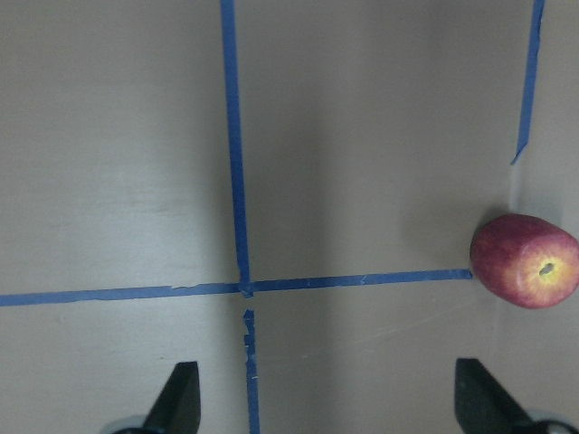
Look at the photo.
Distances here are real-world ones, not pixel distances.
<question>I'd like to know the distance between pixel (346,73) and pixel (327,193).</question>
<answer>approx. 0.095 m</answer>
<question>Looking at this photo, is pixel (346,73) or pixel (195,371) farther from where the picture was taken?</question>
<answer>pixel (346,73)</answer>
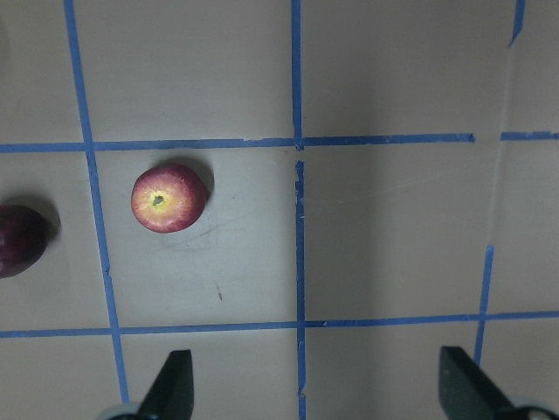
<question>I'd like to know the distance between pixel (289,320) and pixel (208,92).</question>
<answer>approx. 0.299 m</answer>
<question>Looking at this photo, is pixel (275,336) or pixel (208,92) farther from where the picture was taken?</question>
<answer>pixel (275,336)</answer>
